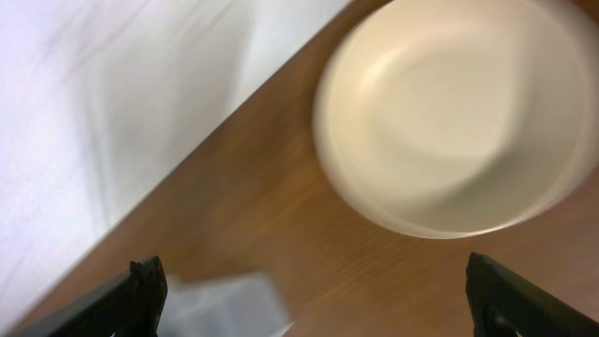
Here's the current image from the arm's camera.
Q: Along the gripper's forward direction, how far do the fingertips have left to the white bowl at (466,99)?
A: 0.21 metres
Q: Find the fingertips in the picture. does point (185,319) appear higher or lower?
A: Lower
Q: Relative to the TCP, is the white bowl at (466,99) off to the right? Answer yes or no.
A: Yes
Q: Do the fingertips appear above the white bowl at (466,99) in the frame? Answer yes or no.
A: No
